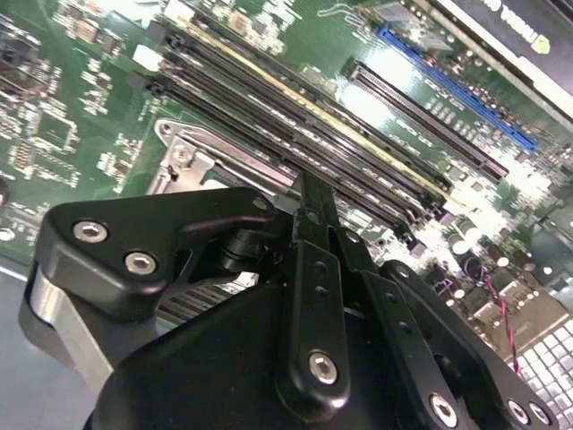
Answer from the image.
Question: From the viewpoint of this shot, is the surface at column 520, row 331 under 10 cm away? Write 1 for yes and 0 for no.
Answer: 0

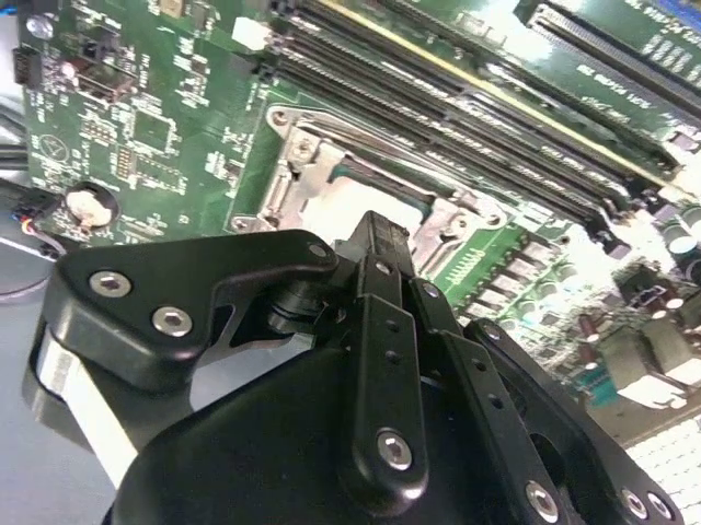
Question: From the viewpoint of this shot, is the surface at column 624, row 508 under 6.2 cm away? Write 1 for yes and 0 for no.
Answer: 0

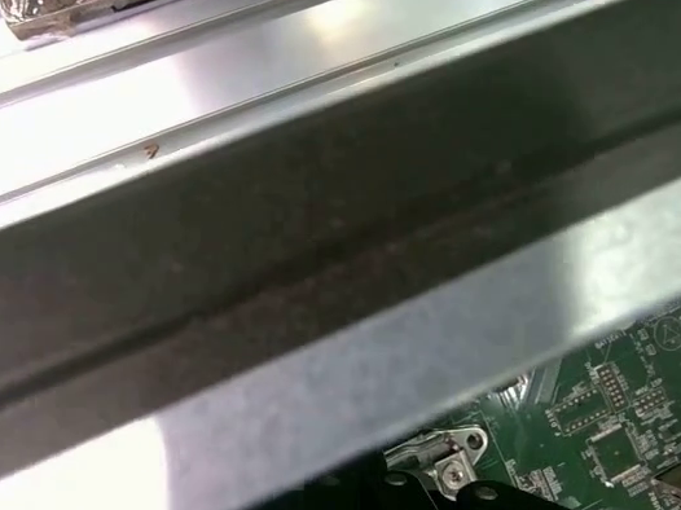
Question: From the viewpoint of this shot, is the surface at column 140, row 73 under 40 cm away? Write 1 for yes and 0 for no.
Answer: 1

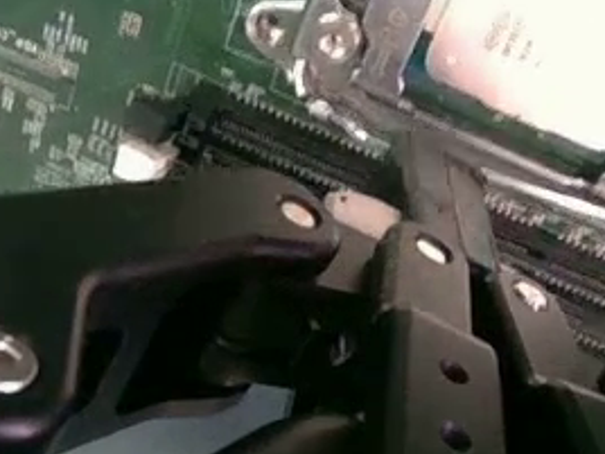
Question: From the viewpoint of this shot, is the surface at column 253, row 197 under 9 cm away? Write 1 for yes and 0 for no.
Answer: 0

